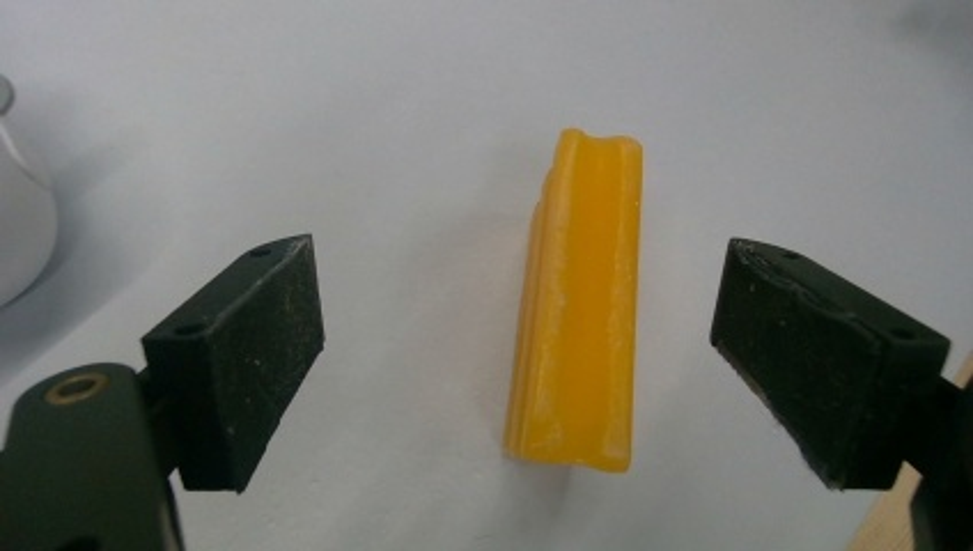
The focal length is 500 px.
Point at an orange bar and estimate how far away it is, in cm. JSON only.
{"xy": [570, 407], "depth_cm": 13.8}
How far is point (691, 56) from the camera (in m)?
0.264
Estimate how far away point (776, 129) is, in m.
0.254
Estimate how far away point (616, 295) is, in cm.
14.9
